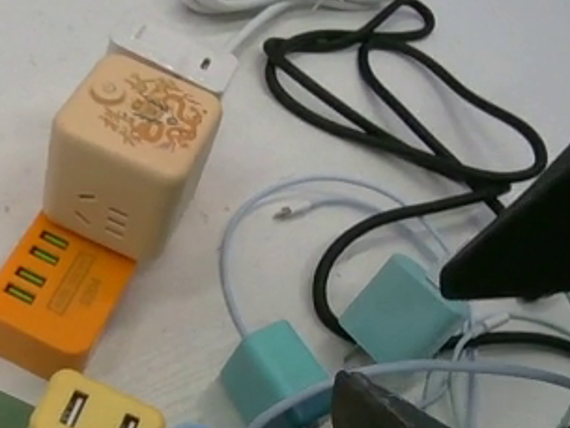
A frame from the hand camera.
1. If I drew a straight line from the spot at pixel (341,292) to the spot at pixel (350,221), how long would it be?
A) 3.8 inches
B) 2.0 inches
B) 2.0 inches
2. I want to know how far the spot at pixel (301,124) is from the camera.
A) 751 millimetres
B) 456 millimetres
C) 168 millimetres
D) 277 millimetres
B) 456 millimetres
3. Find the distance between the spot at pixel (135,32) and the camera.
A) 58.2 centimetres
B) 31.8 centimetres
B) 31.8 centimetres
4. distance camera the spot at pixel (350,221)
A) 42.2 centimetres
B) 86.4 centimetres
A) 42.2 centimetres
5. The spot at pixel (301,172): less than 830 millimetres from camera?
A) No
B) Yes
B) Yes
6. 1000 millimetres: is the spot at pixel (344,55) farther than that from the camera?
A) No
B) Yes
A) No
